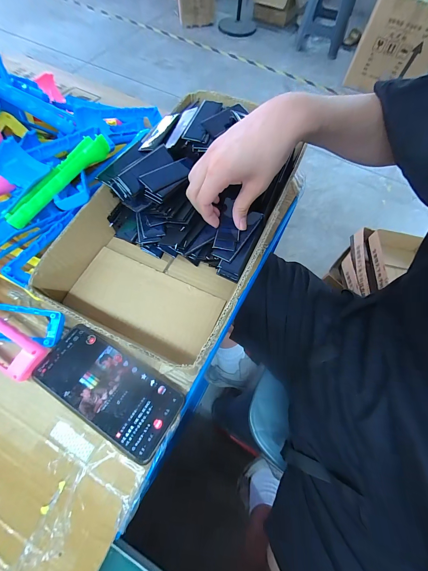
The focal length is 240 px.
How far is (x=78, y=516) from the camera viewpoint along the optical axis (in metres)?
0.24

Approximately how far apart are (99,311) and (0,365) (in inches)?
4.54

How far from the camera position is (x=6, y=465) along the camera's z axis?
0.26 meters

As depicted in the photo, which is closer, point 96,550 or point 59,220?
point 96,550

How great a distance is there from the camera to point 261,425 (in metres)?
0.51

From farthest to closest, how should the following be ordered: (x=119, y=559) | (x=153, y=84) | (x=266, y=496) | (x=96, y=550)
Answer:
(x=153, y=84) → (x=266, y=496) → (x=119, y=559) → (x=96, y=550)

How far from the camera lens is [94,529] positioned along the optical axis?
0.792 feet

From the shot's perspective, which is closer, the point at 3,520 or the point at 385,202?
the point at 3,520

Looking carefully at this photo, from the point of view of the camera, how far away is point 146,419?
0.26 metres

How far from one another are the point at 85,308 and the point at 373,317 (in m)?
0.40

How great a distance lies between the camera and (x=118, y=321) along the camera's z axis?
313 mm

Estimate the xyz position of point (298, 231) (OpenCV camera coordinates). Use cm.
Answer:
(50.7, -32.1, 145.8)

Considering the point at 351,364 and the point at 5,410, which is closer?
the point at 5,410

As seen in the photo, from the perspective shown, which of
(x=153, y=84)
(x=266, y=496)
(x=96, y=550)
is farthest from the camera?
(x=153, y=84)

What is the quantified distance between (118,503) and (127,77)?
9.294 feet

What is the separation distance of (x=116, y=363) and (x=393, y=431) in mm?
332

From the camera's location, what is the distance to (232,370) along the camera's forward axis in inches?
29.17

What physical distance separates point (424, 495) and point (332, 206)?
5.340ft

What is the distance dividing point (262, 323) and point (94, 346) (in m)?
0.32

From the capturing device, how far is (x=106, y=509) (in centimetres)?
24.4

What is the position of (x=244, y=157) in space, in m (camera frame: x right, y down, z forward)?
(0.032, -0.134, 0.256)

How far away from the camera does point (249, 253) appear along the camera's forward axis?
0.32m

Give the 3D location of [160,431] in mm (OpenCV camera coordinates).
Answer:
(-57, 156, 261)
